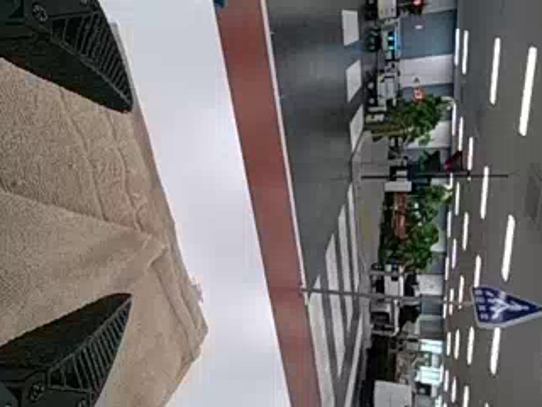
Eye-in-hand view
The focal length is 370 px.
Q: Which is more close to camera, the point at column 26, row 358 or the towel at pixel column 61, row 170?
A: The point at column 26, row 358.
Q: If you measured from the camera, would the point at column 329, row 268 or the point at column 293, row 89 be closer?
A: The point at column 293, row 89.
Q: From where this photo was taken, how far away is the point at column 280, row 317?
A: 3.21 m.
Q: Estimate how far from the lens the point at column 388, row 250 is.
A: 10.98 m.
